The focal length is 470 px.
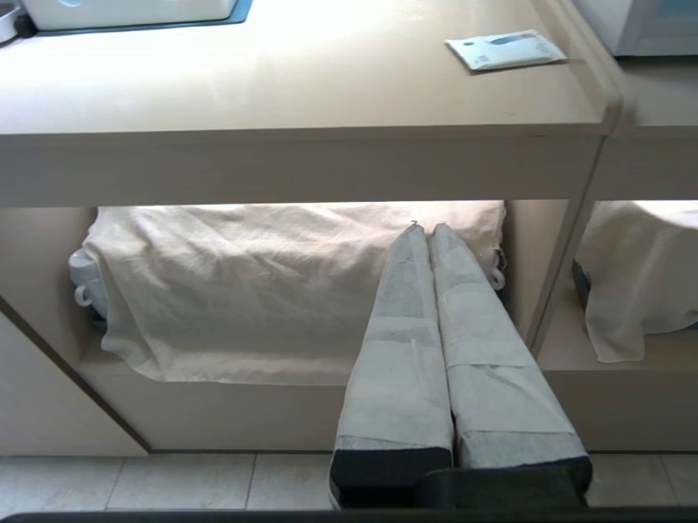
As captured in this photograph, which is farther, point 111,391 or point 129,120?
point 111,391

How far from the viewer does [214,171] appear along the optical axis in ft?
1.74

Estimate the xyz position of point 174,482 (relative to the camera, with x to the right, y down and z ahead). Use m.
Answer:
(-0.405, 0.519, 1.136)

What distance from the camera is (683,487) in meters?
1.00

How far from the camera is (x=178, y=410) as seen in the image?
3.274 feet

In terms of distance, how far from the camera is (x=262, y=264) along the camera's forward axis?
2.682ft

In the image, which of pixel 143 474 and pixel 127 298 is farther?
pixel 143 474

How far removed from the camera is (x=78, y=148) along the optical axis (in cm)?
52.3

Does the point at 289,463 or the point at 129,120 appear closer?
the point at 129,120

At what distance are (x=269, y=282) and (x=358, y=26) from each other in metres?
0.42

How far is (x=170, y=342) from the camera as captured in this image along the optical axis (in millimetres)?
890

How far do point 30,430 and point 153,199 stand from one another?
0.81 meters

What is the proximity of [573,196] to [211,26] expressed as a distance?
55.1cm

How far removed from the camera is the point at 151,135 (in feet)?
1.65

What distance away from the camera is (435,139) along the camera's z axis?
47.8cm

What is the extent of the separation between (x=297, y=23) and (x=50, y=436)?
3.349 ft

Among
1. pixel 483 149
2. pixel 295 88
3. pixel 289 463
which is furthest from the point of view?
pixel 289 463

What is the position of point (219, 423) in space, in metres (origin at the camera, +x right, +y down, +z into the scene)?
(-0.274, 0.346, 1.032)

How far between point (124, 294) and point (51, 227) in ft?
0.52

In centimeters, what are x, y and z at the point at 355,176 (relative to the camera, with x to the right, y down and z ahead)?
(0.8, -9.4, 51.9)

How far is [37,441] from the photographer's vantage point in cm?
111.4

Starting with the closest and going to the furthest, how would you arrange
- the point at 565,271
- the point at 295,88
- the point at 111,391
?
the point at 295,88, the point at 565,271, the point at 111,391

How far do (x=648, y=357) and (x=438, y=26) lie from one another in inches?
26.30
